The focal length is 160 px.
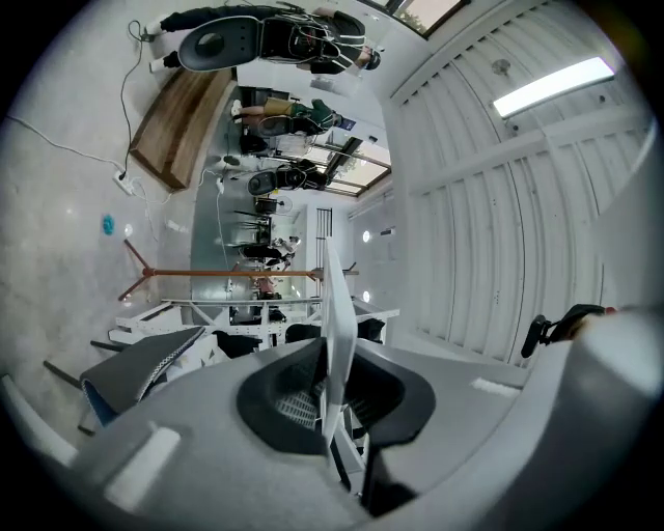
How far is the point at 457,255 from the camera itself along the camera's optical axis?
1477 millimetres

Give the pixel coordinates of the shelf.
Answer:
(338,322)

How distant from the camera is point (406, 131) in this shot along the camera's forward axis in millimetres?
1888

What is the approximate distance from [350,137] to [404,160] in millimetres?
2289

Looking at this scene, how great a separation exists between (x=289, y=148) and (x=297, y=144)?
0.22m

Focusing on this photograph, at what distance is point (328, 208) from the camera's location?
6056 mm

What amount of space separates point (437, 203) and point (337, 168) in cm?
375.7

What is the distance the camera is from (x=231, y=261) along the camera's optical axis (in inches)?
104.41

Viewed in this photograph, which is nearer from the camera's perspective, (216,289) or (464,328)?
(464,328)

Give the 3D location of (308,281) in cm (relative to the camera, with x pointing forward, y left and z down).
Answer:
(474.3, 67.2, 57.6)

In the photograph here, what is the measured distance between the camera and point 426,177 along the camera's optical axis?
1.64m

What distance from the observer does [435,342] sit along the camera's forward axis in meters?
1.53

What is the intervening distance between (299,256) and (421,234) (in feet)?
15.14

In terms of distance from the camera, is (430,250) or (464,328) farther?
(430,250)

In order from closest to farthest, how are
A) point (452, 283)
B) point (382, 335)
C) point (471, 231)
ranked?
point (382, 335) < point (471, 231) < point (452, 283)

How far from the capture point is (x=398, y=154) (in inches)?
75.24

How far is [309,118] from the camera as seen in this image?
5.270ft

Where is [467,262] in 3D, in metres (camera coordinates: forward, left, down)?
(1.360, -1.466, 0.000)
